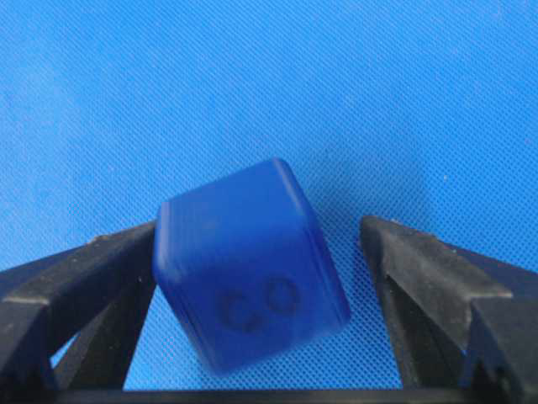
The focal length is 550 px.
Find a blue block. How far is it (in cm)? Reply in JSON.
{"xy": [245, 273], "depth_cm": 12.2}
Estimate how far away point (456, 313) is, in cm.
9.9
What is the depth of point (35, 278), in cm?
10.0
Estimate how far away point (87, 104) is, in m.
0.195
